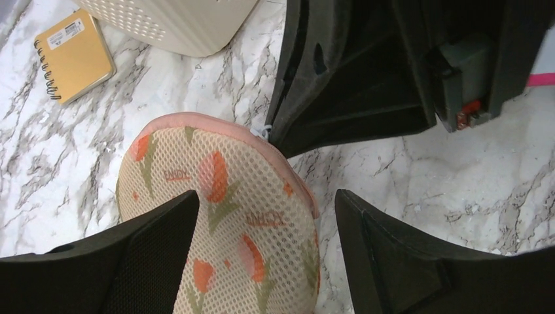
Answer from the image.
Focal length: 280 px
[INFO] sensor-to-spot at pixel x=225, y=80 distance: 306 mm.
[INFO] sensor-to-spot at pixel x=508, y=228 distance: 230 mm.
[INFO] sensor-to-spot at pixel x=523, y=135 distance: 239 mm.
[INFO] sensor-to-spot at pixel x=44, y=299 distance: 50 mm.
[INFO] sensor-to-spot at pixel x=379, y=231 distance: 88 mm.
